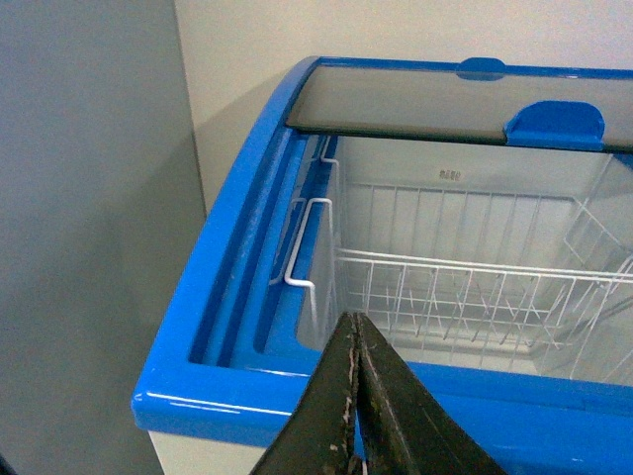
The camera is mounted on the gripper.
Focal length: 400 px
What's the distance from my viewpoint to the spot at pixel <265, 380>? Answer in a sentence.

Relative to the camera, the spot at pixel <265, 380> sits at a depth of 0.186 metres.

If I drew a straight line from the spot at pixel <400, 34> to the spot at pixel <20, 427>, how long would it be? Answer in a sentence.

The actual distance between the spot at pixel <400, 34> and the spot at pixel <20, 427> is close to 0.730 metres.

How far back is the spot at pixel <400, 34> relative to the spot at pixel <316, 208>, as seen by the camera? Answer in a sentence.

The extra depth of the spot at pixel <400, 34> over the spot at pixel <316, 208> is 0.237 metres.

how far is the spot at pixel <455, 411> from the spot at pixel <252, 321> in real life
Answer in a sentence.

Measured in 3D, the distance from the spot at pixel <252, 321> to the spot at pixel <455, 411> is 0.120 metres.

Going by depth from the camera, is the spot at pixel <455, 411> the nearer one relative to the spot at pixel <252, 321>? Yes or no?

Yes.

Estimate how far from the lens the spot at pixel <432, 432> is. Answer in a sentence.

The spot at pixel <432, 432> sits 0.063 metres from the camera.

Estimate the camera's range to the spot at pixel <20, 427>. Answer in a sentence.

Relative to the camera, the spot at pixel <20, 427> sits at a depth of 0.420 metres.

Between the spot at pixel <265, 380> and the spot at pixel <316, 208>, what's the distance? Answer in a sentence.

The direct distance between the spot at pixel <265, 380> and the spot at pixel <316, 208> works out to 0.231 metres.

